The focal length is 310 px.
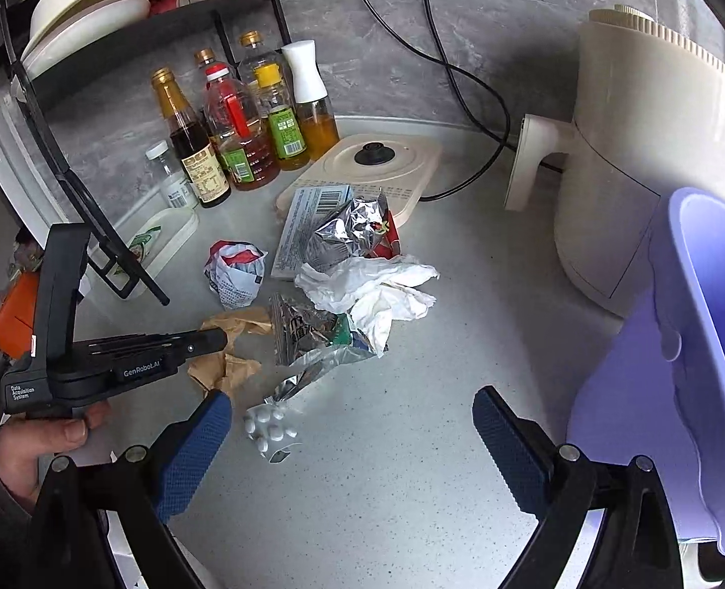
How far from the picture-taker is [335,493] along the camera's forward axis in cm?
18.2

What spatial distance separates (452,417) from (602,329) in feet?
0.546

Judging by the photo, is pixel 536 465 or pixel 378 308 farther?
pixel 378 308

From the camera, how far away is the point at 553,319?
0.782 feet

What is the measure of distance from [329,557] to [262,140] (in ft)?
1.692

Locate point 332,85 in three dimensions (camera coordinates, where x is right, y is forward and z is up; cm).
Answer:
(-4.8, 44.2, 35.9)

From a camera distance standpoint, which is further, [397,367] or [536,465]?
[397,367]

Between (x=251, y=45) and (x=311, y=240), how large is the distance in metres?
0.399

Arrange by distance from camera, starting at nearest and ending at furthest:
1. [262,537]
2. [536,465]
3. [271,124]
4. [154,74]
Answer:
1. [536,465]
2. [262,537]
3. [154,74]
4. [271,124]

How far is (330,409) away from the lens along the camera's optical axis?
0.734 feet

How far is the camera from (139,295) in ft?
1.147

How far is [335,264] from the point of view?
0.226 m

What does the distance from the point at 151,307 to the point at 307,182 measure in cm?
26.4

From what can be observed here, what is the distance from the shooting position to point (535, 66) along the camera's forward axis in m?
0.269

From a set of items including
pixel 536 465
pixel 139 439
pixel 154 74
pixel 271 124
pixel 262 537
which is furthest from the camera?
pixel 271 124

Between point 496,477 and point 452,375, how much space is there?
86mm

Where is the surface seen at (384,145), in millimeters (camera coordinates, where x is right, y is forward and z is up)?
(35, 427, 223)

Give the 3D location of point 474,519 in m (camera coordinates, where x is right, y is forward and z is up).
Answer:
(0.076, 0.155, -0.148)

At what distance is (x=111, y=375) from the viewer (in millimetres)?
131

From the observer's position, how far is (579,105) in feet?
0.619

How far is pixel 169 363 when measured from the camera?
18.2 centimetres

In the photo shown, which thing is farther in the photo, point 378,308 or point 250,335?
point 250,335

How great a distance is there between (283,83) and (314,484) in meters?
0.502
